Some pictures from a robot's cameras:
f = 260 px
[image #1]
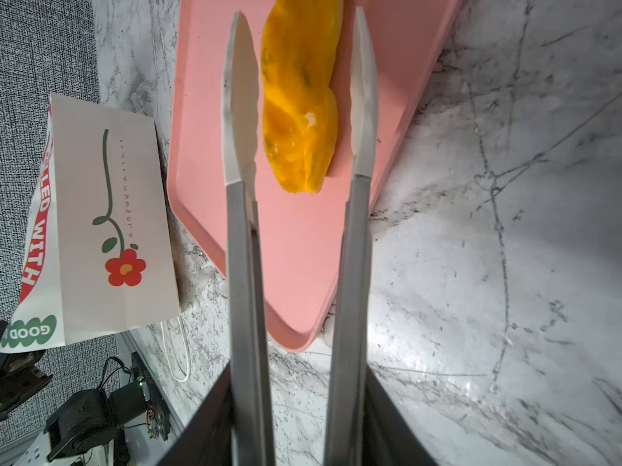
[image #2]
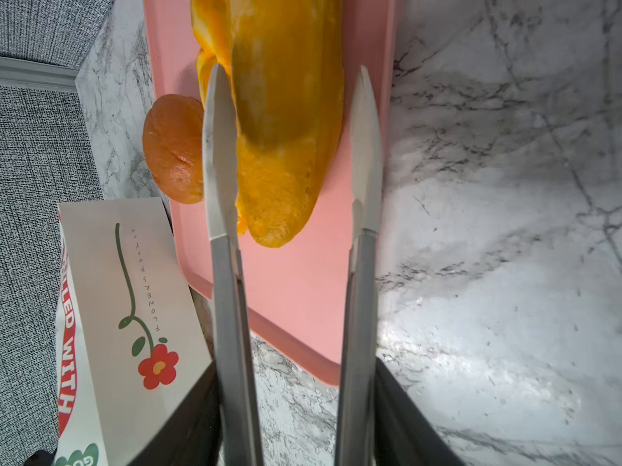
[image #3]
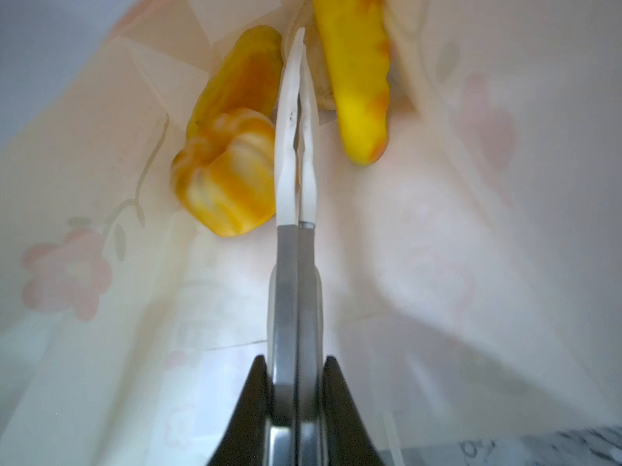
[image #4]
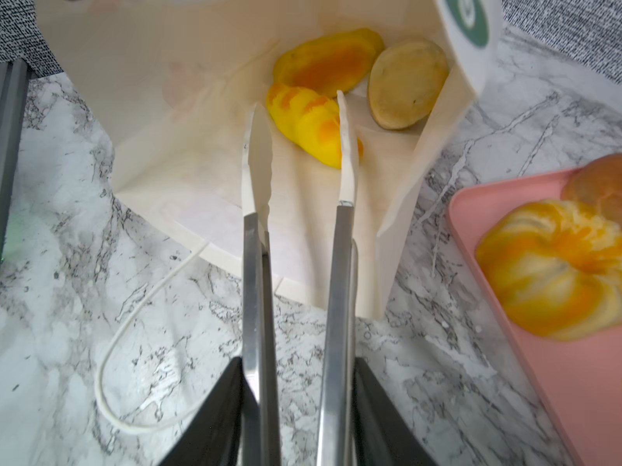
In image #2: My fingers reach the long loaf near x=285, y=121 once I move 0.2 inches to the left, 2.8 inches up and 3.2 inches forward.
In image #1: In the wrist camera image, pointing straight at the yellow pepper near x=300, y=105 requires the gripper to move up.
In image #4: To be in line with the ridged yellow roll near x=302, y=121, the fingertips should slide 0.2 inches to the right.
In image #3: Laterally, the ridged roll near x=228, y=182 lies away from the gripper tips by 1.7 inches to the left.
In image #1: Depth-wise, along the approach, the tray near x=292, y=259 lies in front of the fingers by 4.5 inches.
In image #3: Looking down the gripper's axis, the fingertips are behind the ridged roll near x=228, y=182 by 3.8 inches.
